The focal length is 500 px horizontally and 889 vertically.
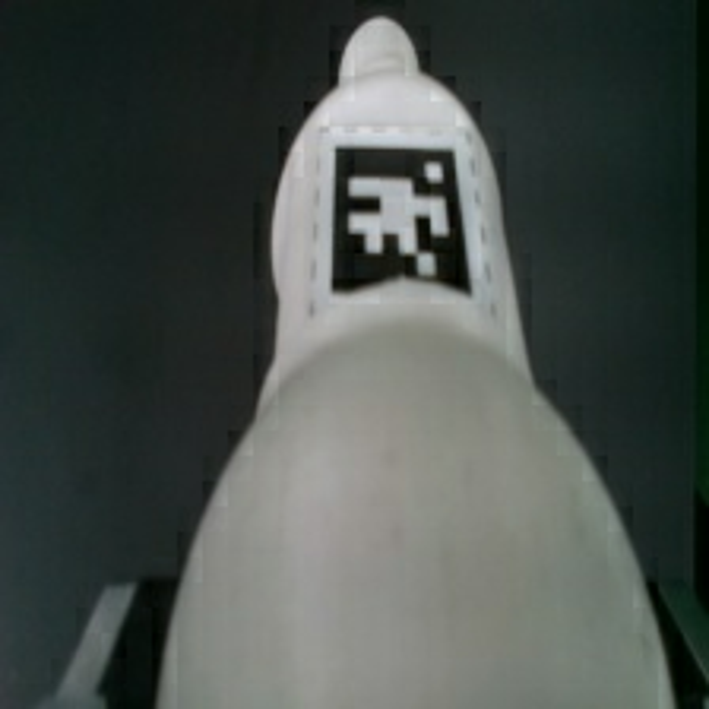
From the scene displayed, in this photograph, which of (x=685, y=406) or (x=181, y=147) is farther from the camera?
(x=685, y=406)

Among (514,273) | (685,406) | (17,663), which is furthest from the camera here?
(685,406)

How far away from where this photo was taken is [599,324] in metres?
0.251

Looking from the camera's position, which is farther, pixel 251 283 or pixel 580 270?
pixel 580 270

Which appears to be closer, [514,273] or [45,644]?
[45,644]

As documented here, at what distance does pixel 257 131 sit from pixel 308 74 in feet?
0.088

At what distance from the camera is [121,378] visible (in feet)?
0.637

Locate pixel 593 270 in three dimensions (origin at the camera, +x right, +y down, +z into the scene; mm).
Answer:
(117, -22, 251)

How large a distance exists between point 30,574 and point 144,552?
0.128 feet

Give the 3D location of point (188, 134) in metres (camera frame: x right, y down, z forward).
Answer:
(-0.070, -0.049, 0.204)

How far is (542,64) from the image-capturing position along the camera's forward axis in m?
0.248

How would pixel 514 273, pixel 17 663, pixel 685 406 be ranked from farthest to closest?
pixel 685 406
pixel 514 273
pixel 17 663

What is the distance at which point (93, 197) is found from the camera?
19.4 centimetres

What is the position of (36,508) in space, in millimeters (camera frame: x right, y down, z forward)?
(-119, 33, 185)

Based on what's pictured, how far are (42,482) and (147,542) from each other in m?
0.039

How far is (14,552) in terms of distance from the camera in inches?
7.19

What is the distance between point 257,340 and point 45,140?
8.9cm

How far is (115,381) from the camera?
0.193 metres

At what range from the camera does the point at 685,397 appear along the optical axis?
263 mm

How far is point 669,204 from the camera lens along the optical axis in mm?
265

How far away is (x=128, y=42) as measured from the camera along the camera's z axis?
0.654 feet

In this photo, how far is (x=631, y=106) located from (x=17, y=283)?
0.285m
